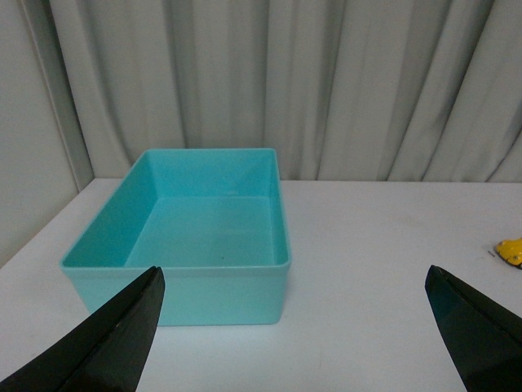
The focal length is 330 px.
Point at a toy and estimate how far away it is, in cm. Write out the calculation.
Location: (512, 251)
Edge pixels: (508, 239), (508, 263)
Apparent span = 263 - 239 = 24 px
Physical span ≈ 3.6 cm
Distance from the camera = focal length · physical span / apparent span = 330 · 3.6 / 24 = 49.5 cm
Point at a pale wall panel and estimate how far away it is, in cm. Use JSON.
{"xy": [25, 138], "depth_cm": 51.8}
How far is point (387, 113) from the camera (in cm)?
59.5
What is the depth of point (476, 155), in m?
0.63
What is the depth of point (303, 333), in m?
0.39
